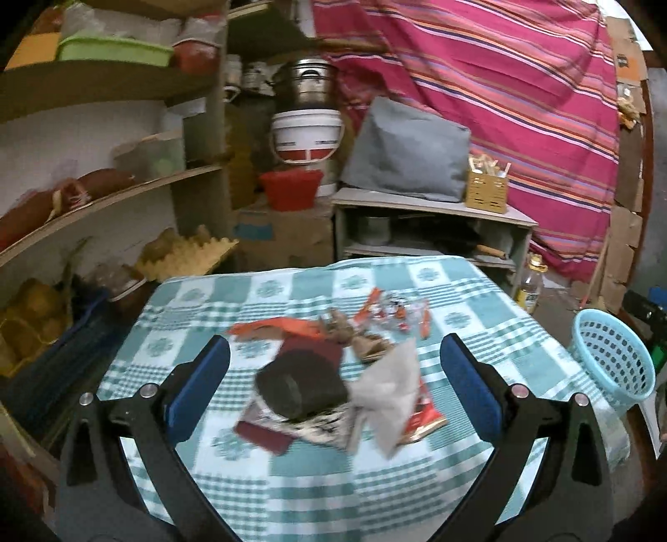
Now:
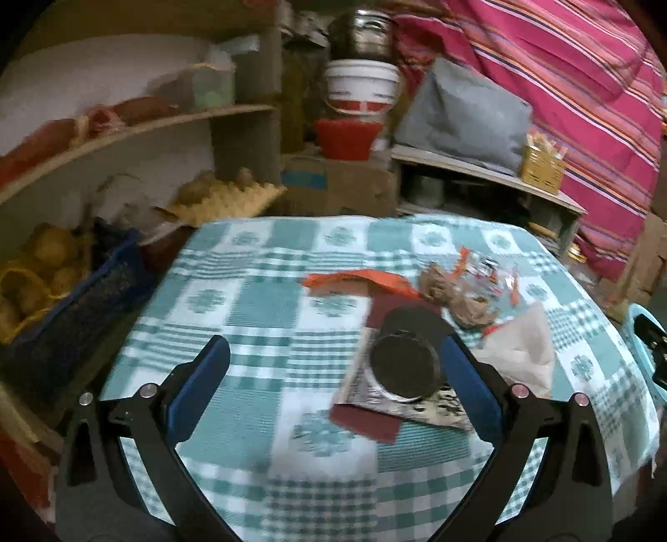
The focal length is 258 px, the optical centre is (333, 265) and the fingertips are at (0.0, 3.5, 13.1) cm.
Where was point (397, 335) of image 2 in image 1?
[273, 372]
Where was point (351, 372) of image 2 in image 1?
[248, 398]
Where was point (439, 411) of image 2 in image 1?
[313, 430]
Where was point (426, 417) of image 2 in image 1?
[301, 435]
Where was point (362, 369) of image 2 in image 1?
[255, 397]
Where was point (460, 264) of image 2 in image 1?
[365, 306]
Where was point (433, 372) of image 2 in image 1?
[295, 400]
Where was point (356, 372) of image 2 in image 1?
[252, 399]
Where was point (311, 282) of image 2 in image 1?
[236, 330]
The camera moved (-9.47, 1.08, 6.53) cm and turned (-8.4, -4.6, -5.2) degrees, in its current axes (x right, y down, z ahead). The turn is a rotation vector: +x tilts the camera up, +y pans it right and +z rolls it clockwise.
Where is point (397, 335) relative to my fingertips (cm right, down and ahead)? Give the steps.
Same point in image 1: (273, 372)
Lens distortion: too large to triangulate
Estimated depth: about 17.2 cm
Right of the camera: about 4.4 cm
Down from the camera: about 4.9 cm
From the fingertips = (right, down, depth) - fingertips = (4.4, 4.9, 17.2) - (0.0, 3.5, 13.1) = (4.4, 1.4, 4.1) cm
Would closing now pinch that exact spot? no
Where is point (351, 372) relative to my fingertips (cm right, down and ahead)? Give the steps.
Same point in image 1: (248, 398)
Lens distortion: too large to triangulate
Estimated depth: about 19.4 cm
Right of the camera: about 1.4 cm
Down from the camera: about 8.6 cm
From the fingertips = (right, down, depth) - fingertips = (1.4, 8.6, 19.4) - (0.0, 3.5, 13.1) = (1.4, 5.1, 6.3) cm
Would closing now pinch that exact spot? no
